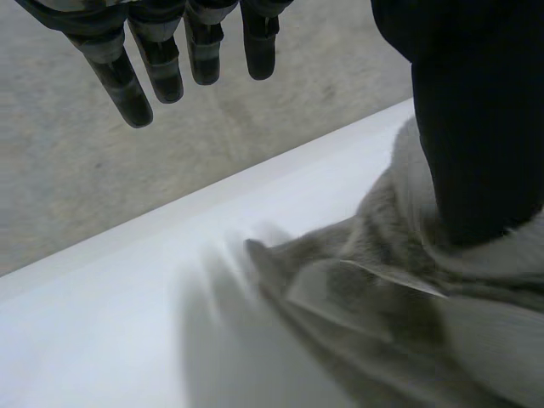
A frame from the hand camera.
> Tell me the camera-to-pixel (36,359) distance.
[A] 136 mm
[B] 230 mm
B
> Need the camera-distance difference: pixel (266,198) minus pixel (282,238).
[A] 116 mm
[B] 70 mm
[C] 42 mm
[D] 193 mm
A
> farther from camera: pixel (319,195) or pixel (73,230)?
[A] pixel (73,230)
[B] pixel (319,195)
A
